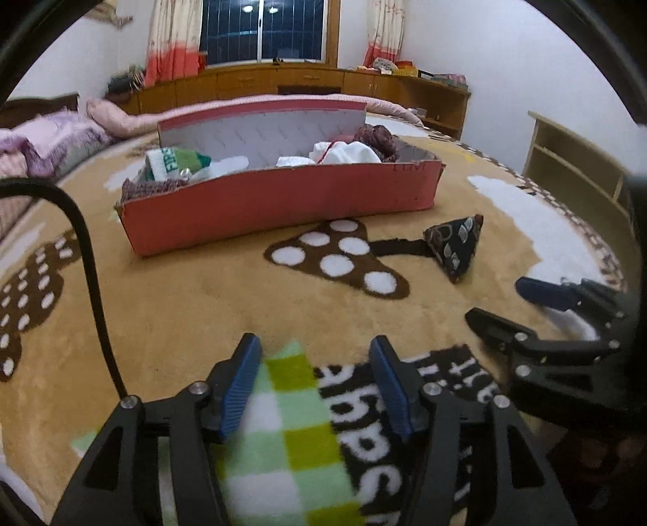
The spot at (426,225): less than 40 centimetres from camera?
yes
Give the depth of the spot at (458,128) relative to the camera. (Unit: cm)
I'd estimate 147.9 centimetres.
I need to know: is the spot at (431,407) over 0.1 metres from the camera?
no
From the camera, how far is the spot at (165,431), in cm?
6.1 centimetres or so.
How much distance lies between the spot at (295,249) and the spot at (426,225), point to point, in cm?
Best guess: 11.8 centimetres.
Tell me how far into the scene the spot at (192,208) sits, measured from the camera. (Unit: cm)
Estimated at 15.0 centimetres.
